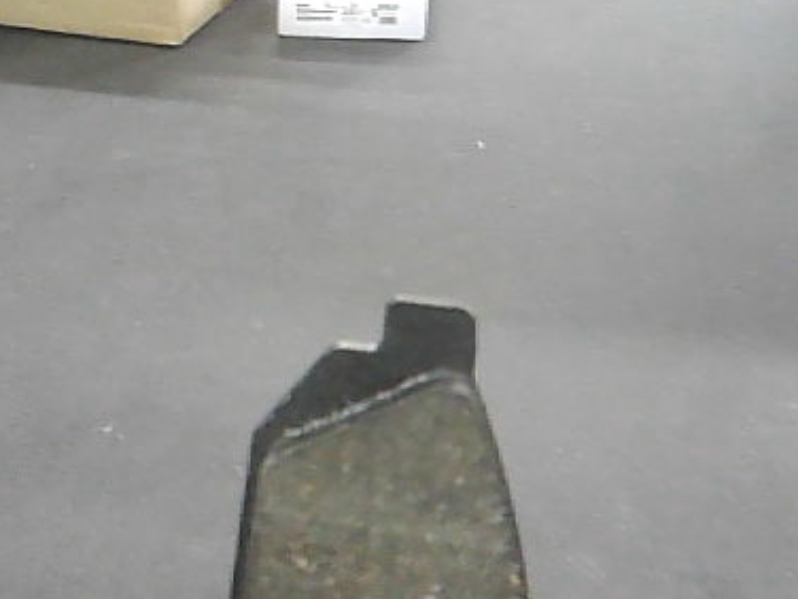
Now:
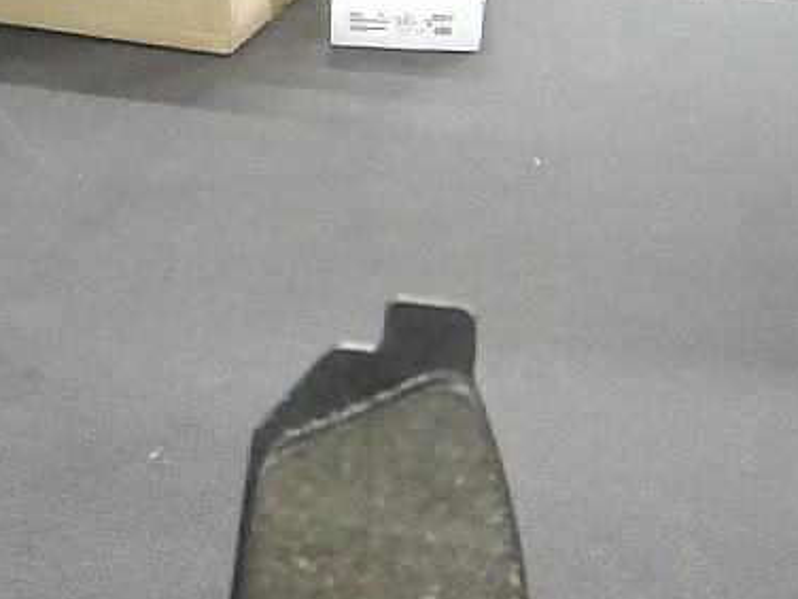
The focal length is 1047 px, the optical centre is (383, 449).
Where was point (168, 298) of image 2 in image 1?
[120, 280]
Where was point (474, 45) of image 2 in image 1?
[419, 34]
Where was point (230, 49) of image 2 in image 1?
[179, 41]
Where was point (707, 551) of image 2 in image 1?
[642, 506]
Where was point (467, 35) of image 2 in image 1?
[412, 23]
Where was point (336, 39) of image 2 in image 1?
[284, 29]
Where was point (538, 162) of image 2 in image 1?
[482, 145]
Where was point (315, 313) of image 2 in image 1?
[265, 292]
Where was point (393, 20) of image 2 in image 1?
[340, 10]
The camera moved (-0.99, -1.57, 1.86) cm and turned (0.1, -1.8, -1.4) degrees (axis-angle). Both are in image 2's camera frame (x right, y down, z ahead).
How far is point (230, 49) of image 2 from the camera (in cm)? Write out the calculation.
Same point in image 1: (179, 41)
Lens distortion: small
Without the rotation = (179, 41) rotated by (-0.1, 1.8, 1.4) degrees = (223, 41)
Disparity in y = 41 - 49 = -8 px, too small to triangulate
Estimated depth ≈ 94.9 cm
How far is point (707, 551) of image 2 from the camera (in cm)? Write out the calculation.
Same point in image 1: (642, 506)
Lens distortion: small
Without the rotation = (642, 506) rotated by (-0.1, 1.8, 1.4) degrees = (676, 515)
Disparity in y = 515 - 551 = -36 px
Pixels from centre = 515 - 449 = 66 px
Depth = (focal length · move down - pixels from centre · move ahead) / disparity = (1047 · (-1.57) - 66 · 1.86) / (-36) = (-1643.79 - 122.76) / (-36) = -1766.55 / (-36) = 49.1 cm
